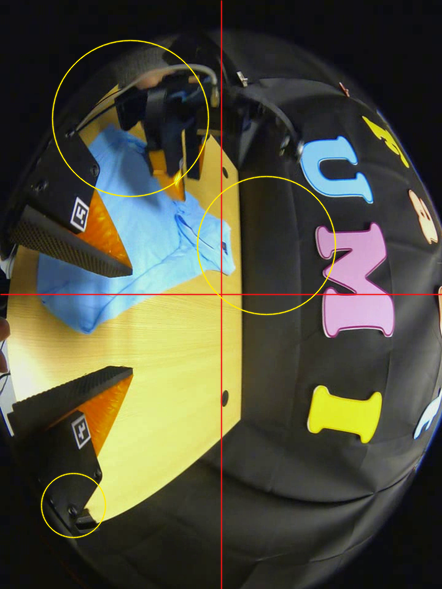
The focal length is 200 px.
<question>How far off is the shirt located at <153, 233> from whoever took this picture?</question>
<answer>34.2 centimeters</answer>
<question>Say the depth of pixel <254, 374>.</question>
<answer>63.8 centimeters</answer>
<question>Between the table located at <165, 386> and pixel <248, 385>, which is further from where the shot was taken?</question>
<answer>pixel <248, 385></answer>
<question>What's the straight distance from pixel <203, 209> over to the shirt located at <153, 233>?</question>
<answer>24.6 centimeters</answer>
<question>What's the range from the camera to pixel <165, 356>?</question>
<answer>34.2 centimeters</answer>
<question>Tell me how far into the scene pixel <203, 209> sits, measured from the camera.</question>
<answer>53.0 centimeters</answer>
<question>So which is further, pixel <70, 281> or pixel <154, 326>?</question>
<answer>pixel <154, 326></answer>
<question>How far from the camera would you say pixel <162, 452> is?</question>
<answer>27.6 centimeters</answer>
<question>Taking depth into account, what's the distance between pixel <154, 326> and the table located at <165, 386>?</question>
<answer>11.9 centimeters</answer>
